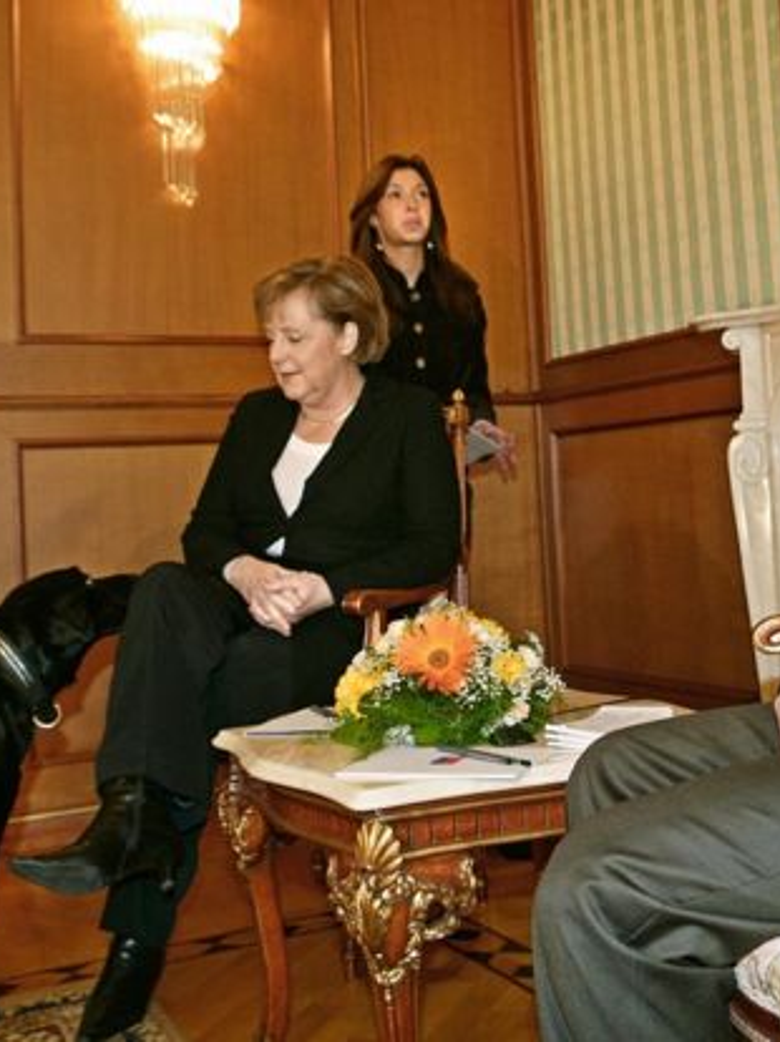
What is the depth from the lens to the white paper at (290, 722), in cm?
224.4
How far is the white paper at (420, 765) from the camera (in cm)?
181.4
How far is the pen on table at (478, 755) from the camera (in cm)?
187.9
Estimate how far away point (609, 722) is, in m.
2.090
